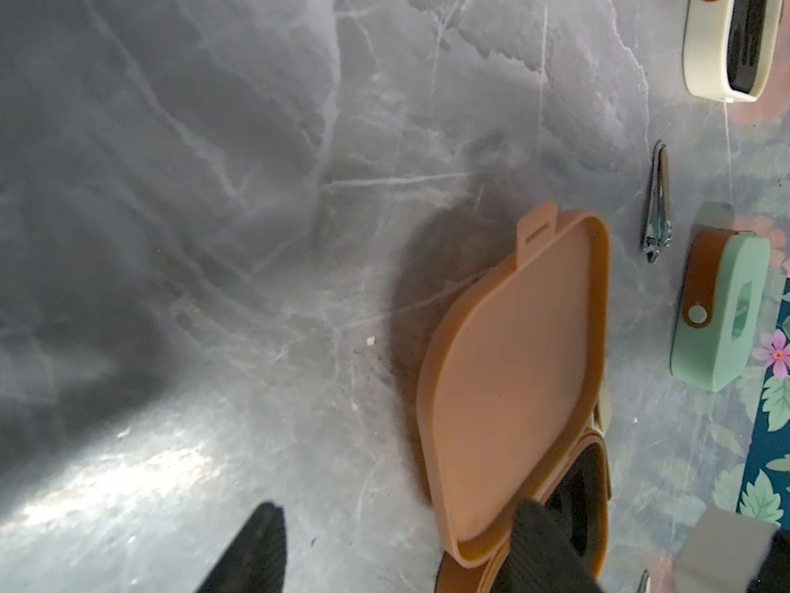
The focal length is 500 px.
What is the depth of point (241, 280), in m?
0.117
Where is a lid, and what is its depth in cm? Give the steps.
Position in the image: (512, 367)
Edges: (461, 564), (556, 205)
Size in the image = √((556 - 461)² + (564 - 205)²) = 371 px
Actual size ≈ 12.1 cm
Depth = focal length × actual size / size in the image = 500 × 12.1 / 371 = 16.3 cm
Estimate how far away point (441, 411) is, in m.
0.148
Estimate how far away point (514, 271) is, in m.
0.144
